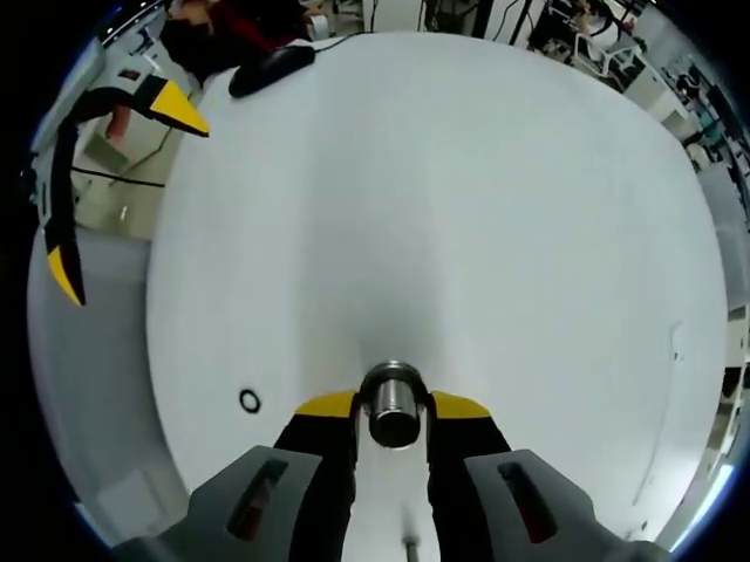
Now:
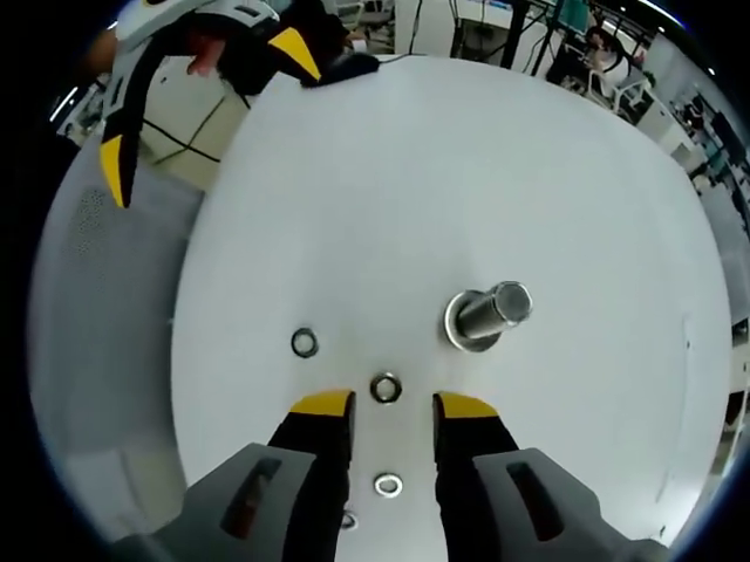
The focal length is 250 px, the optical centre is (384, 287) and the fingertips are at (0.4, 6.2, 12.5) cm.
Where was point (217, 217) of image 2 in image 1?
[168, 260]
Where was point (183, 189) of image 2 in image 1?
[129, 244]
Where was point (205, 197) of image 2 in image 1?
[152, 244]
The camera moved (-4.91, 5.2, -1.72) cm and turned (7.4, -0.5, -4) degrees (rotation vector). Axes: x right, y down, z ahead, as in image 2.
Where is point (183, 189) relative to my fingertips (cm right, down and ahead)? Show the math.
Match in image 1: (129, 244)
Lens distortion: too large to triangulate
Depth by eye: about 17.4 cm
Right of the camera: about -20.0 cm
Down from the camera: about -9.9 cm
From the fingertips = (right, down, depth) - fingertips = (-20.0, -9.9, 17.4) - (0.4, 6.2, 12.5) = (-20.4, -16.1, 4.9) cm
Between the fingers? no
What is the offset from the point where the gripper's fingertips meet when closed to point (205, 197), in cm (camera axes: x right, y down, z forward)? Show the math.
Match in image 1: (152, 244)
Lens distortion: large, but it has little effect on this depth
With the camera's turn undone = (152, 244) rotated by (-7.4, 0.5, 4) degrees = (162, 261)
Shift in y = 261 - 197 = 64 px
Pixels from centre = 261 - 287 = -26 px
Depth = (focal length * move down - pixels from centre * move ahead) / shift = (250 * 5.2 - (-26) * (-1.72)) / 64 = (1300 - 44.72) / 64 = 1255.28 / 64 = 19.6 cm
Right of the camera: about -18.3 cm
Down from the camera: about -9.4 cm
From the fingertips = (right, down, depth) - fingertips = (-18.3, -9.4, 19.6) - (0.4, 6.2, 12.5) = (-18.7, -15.6, 7.1) cm
Between the fingers? no
